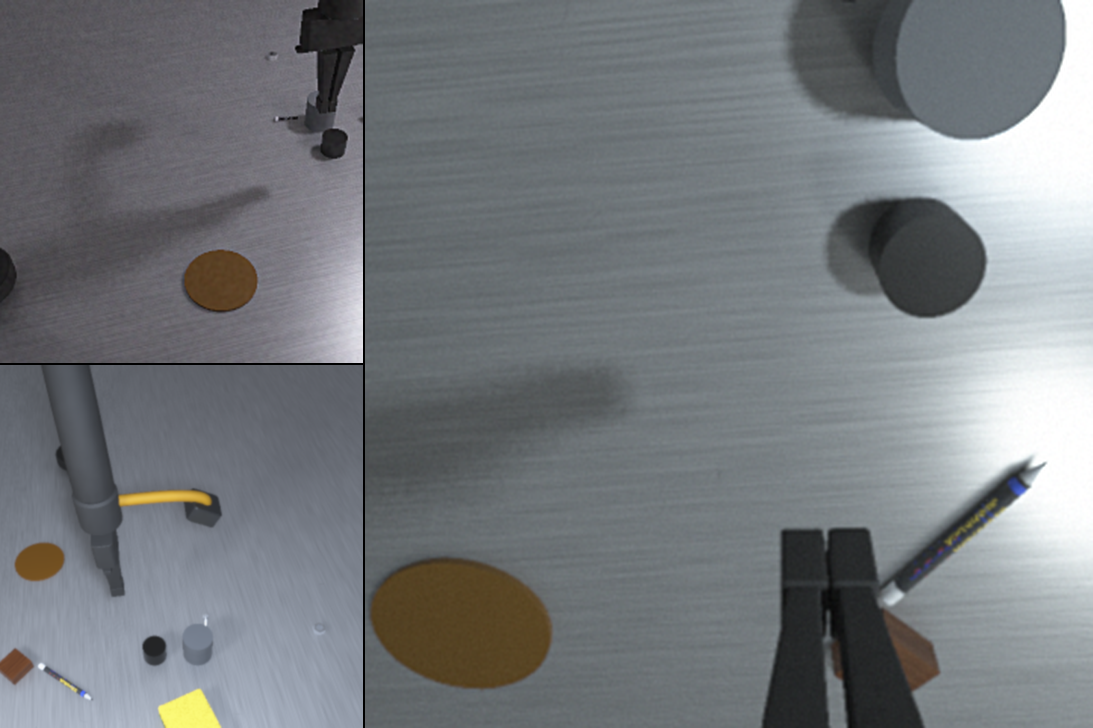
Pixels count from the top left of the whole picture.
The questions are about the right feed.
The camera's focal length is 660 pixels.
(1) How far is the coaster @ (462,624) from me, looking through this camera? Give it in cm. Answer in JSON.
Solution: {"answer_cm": 33}
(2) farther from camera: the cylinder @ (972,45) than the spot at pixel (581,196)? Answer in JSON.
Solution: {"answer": false}
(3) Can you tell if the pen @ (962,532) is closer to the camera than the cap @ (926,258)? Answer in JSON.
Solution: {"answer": false}
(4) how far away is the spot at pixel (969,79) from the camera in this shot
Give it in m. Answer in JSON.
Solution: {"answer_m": 0.17}
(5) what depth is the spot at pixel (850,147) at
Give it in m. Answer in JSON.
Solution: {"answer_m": 0.23}
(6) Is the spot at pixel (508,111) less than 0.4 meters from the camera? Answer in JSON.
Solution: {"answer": true}
